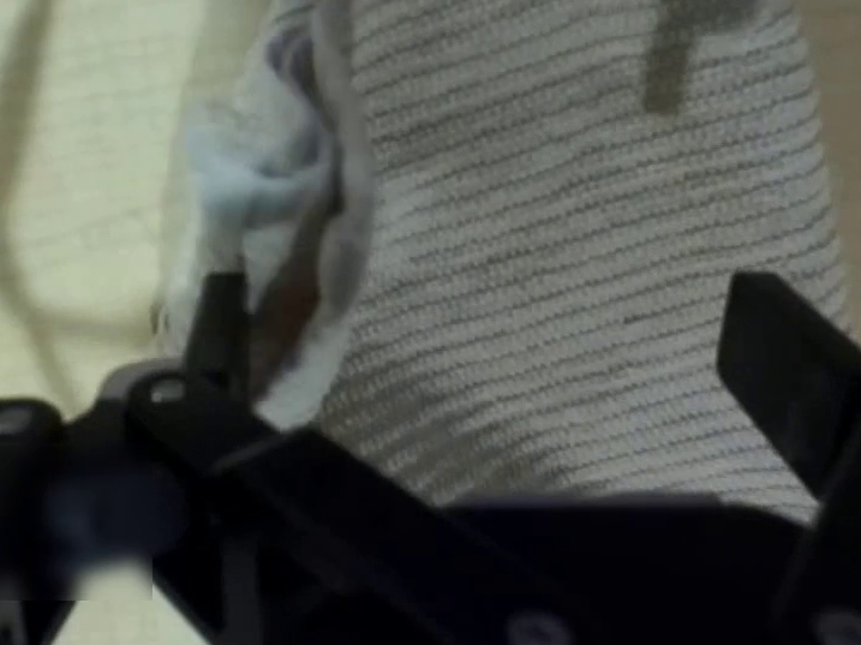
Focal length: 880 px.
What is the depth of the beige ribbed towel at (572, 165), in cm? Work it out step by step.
Real size ≈ 15.0 cm
Edges: (190, 152), (826, 174)
Size in the image = √((826 - 190)² + (174 - 152)²) = 636 px
Depth = focal length · real size / size in the image = 880 · 15.0 / 636 = 20.8 cm
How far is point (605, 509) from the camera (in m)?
0.093
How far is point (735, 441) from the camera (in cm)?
22.4
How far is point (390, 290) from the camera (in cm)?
21.1
